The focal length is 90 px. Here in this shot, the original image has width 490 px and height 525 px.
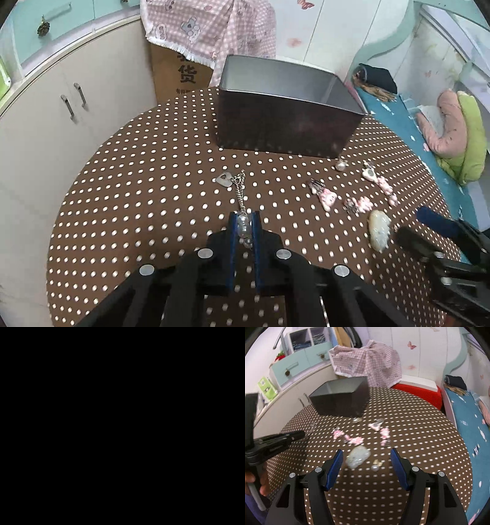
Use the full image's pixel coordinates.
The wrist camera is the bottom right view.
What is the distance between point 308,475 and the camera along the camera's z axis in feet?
0.205

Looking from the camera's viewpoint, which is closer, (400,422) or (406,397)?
(400,422)

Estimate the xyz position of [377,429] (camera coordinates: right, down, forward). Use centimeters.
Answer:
(2.3, 0.2, 18.0)

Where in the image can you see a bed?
(467, 412)

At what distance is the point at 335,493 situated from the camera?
0.117m

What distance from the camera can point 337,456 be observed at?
0.321 ft

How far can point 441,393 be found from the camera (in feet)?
3.114

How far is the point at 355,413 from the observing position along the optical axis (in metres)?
0.210

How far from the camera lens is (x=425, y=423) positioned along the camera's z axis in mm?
177

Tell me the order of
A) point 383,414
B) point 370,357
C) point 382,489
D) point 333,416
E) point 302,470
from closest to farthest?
point 382,489 → point 302,470 → point 383,414 → point 333,416 → point 370,357

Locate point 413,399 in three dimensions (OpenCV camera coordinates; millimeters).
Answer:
(136, -84, 236)

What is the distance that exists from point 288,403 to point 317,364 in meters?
0.539

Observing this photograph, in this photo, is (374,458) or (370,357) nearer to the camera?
(374,458)

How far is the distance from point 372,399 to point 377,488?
22.5 cm

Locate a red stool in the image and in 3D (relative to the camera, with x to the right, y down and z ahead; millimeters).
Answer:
(418, 392), at (656, -451, 992)

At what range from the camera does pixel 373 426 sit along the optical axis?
187 millimetres

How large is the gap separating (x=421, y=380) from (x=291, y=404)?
154.6 cm

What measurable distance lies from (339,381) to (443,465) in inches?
12.15

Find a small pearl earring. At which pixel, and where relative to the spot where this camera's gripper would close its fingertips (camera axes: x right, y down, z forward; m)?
(375, 466), offset (0.014, 0.021, 0.006)

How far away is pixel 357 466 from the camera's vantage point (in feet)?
0.472
